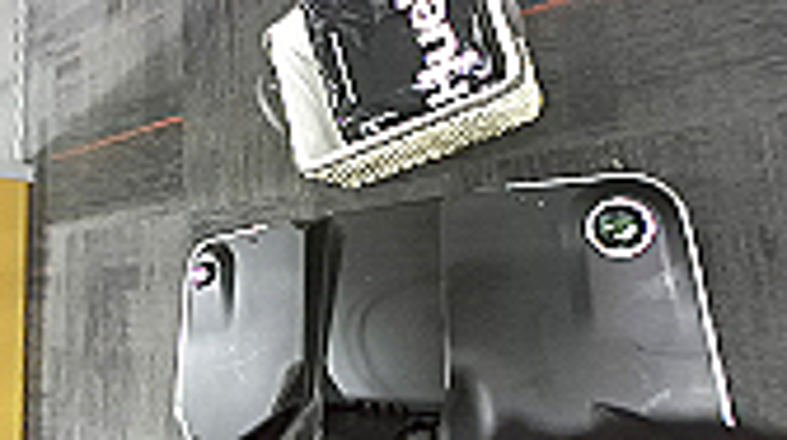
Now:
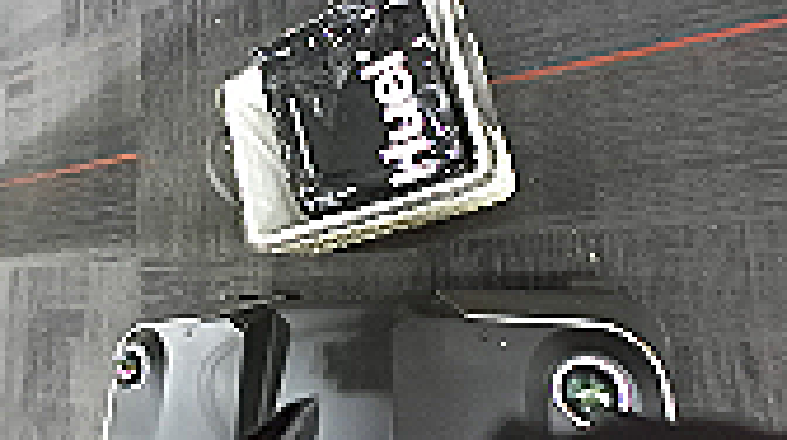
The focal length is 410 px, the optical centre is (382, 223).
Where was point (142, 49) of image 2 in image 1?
[182, 18]
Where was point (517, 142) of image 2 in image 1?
[542, 67]
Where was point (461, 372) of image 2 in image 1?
[504, 230]
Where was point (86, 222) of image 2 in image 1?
[137, 183]
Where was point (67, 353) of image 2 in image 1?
[124, 304]
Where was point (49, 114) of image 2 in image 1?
[96, 89]
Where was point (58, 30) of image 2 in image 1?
[101, 10]
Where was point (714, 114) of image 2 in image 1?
[728, 21]
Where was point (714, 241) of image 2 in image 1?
[730, 137]
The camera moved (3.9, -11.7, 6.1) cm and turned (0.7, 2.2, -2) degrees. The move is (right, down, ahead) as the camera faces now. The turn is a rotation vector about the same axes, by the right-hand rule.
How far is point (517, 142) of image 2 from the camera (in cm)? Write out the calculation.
Same point in image 1: (542, 67)
Lens distortion: small
With the camera's turn undone = (542, 67) rotated by (-0.7, -2.2, 2) degrees = (529, 80)
Disparity in y = 80 - 142 = -62 px
Pixels from centre = 80 - 223 = -143 px
Depth = (focal length * move down - pixels from centre * move ahead) / disparity = (410 * (-11.7) - (-143) * 6.1) / (-62) = (-4797 - (-872.3)) / (-62) = -3924.7 / (-62) = 63.3 cm
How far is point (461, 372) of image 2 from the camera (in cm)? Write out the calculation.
Same point in image 1: (504, 230)
Lens distortion: small
With the camera's turn undone = (504, 230) rotated by (-0.7, -2.2, 2) degrees = (487, 239)
Disparity in y = 239 - 372 = -133 px
Pixels from centre = 239 - 223 = 16 px
Depth = (focal length * move down - pixels from centre * move ahead) / disparity = (410 * (-11.7) - 16 * 6.1) / (-133) = (-4797 - 97.6) / (-133) = -4894.6 / (-133) = 36.8 cm
